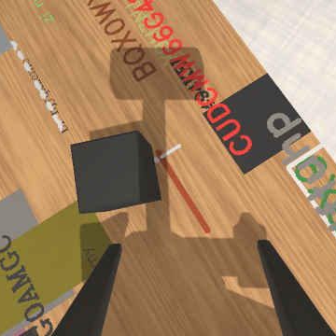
Please tell me the depth of the cube located at (114, 172) as seen from the camera.
=> It's 0.130 m away.
Which has the larger depth value, the surface at (289, 255) or the surface at (153, 87)?
=> Farther: the surface at (153, 87)
What distance is the surface at (181, 214) from the camera at?
=> Roughly 0.159 m.
Checking: how far is the surface at (38, 159) from my camera right now?
=> The surface at (38, 159) sits about 0.180 m away.
Estimate how far from the lens the surface at (171, 261) is.
=> Somewhere near 0.156 m.
